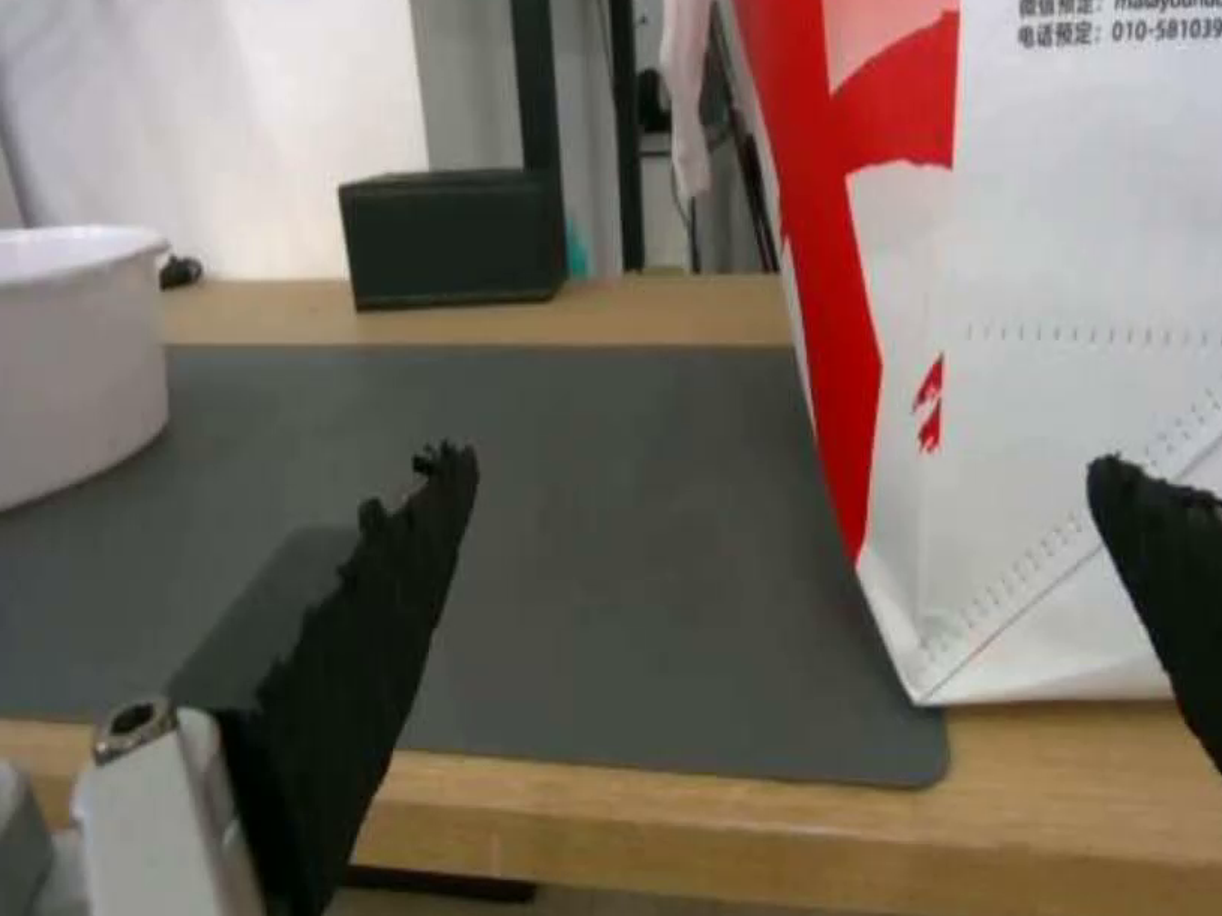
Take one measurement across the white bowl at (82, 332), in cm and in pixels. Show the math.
Real size: about 17.0 cm
Edge pixels: (82, 227), (82, 478)
Apparent size = 478 - 227 = 251 px
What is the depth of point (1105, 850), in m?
0.245
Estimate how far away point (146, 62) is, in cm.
88.5
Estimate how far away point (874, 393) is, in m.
0.257
